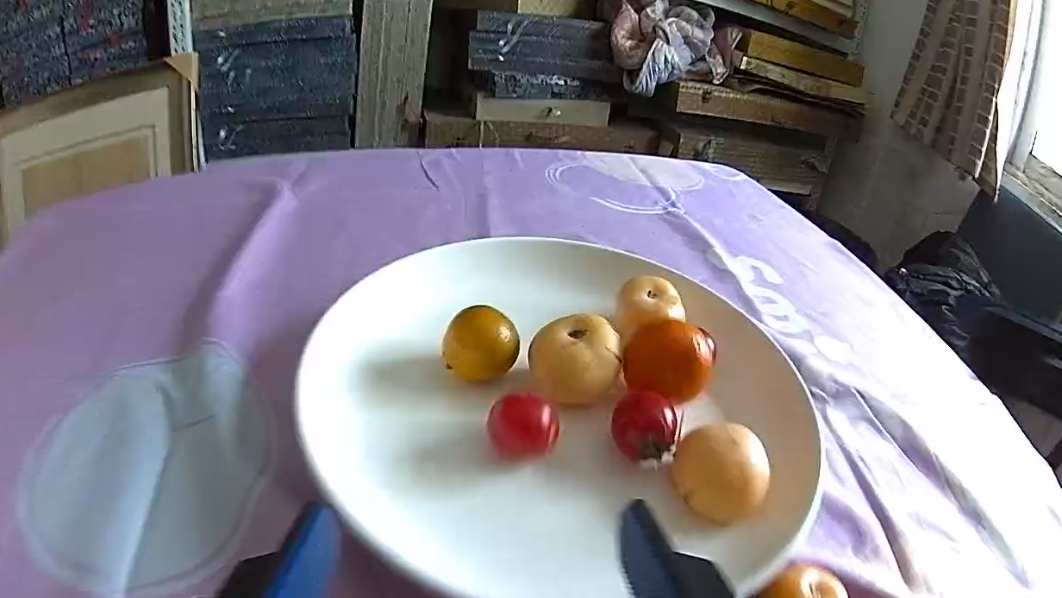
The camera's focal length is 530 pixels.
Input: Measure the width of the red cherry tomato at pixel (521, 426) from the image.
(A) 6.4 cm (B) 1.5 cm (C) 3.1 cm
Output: C
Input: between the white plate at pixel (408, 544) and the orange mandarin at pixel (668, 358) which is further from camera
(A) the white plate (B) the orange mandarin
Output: B
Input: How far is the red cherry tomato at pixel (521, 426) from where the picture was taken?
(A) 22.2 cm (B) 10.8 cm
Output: A
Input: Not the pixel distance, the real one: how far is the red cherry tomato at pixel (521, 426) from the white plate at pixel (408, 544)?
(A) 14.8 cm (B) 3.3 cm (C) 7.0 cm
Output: C
